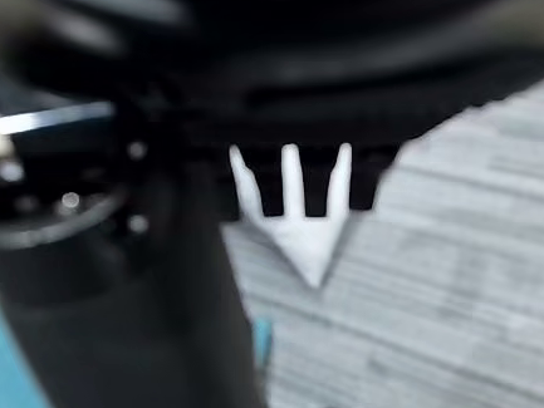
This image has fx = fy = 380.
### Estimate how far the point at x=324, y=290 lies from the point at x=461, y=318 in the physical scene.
21.8cm

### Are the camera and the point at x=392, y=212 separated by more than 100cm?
no

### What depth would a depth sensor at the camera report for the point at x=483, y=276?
55.9cm

